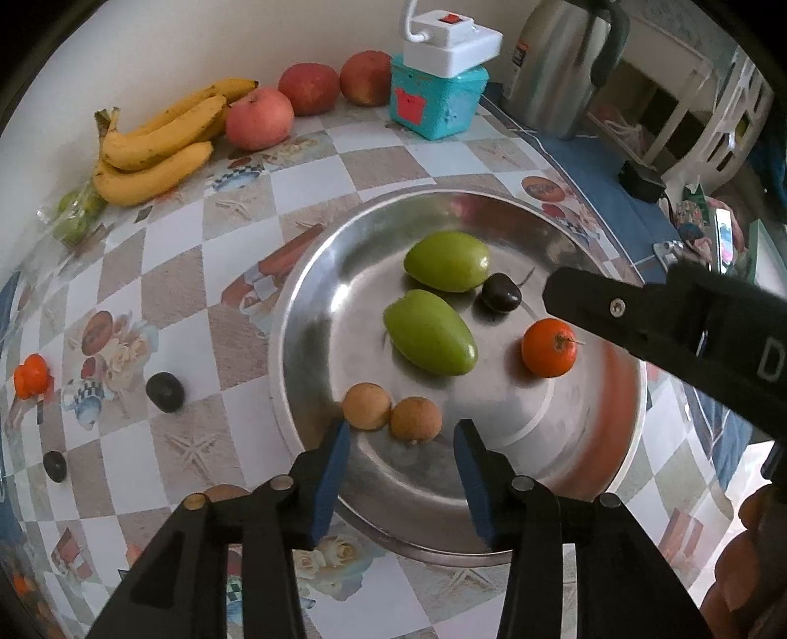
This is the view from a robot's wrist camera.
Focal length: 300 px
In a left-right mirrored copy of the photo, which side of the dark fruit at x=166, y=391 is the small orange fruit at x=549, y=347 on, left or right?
left
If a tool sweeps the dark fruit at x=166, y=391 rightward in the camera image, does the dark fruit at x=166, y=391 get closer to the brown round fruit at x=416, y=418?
yes
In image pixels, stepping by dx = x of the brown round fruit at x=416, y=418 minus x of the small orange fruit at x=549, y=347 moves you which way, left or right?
left
